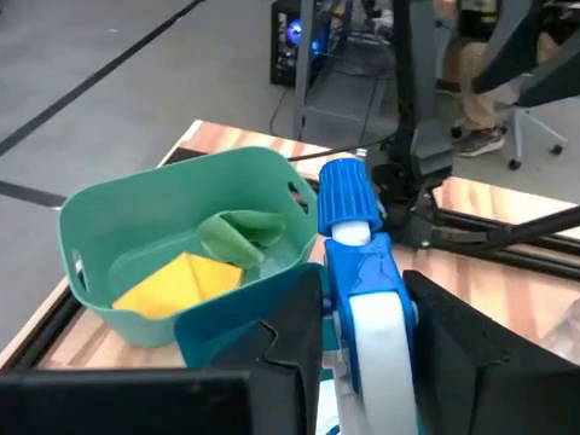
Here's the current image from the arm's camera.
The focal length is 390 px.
<question>Which has the lower depth value, the point at (417, 54) or the point at (305, 370)?</question>
<answer>The point at (305, 370).</answer>
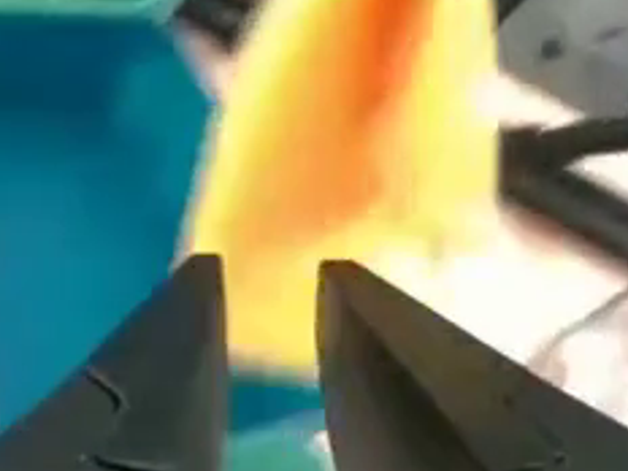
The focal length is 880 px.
<question>Which has the lower depth value, the point at (1, 372) or the point at (577, 52)?</question>
<answer>The point at (1, 372).</answer>
